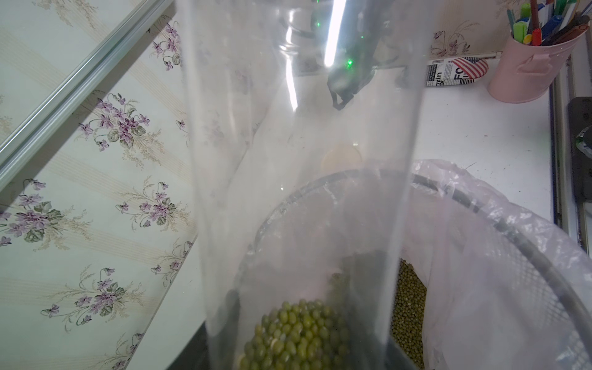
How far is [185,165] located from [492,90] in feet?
2.477

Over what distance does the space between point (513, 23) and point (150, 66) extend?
2.380 feet

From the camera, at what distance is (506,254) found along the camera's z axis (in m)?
0.133

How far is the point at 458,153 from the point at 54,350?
886mm

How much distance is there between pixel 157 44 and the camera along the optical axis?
48.7 centimetres

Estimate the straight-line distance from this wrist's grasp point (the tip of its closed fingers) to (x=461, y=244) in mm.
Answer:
146

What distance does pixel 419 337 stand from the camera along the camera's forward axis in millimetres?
305

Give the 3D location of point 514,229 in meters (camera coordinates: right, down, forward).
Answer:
(0.135, 0.027, 0.126)

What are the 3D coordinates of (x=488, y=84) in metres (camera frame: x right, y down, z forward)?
(0.444, -0.209, 0.469)

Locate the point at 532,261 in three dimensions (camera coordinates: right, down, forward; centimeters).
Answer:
(14.1, 4.4, 12.2)

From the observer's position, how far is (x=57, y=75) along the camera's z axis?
14.40 inches

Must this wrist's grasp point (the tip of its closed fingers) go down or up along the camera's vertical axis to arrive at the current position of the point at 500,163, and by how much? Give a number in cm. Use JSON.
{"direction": "up", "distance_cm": 8.4}

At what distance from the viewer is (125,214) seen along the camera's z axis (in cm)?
48.1

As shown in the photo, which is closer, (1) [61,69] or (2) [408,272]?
(2) [408,272]

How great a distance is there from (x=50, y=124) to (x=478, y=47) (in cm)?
97.2

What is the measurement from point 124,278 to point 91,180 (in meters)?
0.228

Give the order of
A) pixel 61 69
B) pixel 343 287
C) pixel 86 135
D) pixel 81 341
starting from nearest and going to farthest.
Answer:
pixel 343 287 < pixel 61 69 < pixel 86 135 < pixel 81 341

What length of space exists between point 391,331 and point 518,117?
46.0cm

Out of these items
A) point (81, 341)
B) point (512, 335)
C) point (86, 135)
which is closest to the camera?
point (512, 335)

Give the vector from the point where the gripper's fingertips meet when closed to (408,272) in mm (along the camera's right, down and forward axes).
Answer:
(187, 86, 239)

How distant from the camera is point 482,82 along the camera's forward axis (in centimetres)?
47.7

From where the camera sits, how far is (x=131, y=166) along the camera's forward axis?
47.8 centimetres

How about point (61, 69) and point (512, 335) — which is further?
point (61, 69)

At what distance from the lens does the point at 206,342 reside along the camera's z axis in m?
0.064

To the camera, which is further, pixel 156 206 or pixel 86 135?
pixel 156 206

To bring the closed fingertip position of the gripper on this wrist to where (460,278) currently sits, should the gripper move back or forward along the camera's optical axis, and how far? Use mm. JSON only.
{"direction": "forward", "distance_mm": 72}

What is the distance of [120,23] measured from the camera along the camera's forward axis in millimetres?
423
